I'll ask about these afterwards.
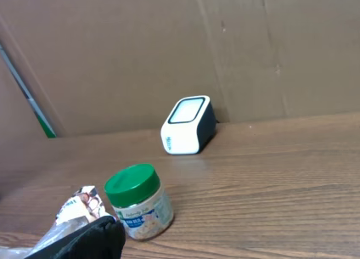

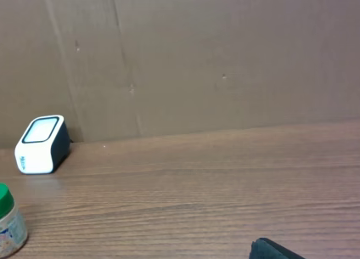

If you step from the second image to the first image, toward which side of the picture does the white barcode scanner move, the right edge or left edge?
Right edge
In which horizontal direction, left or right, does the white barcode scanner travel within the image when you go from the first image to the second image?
Left
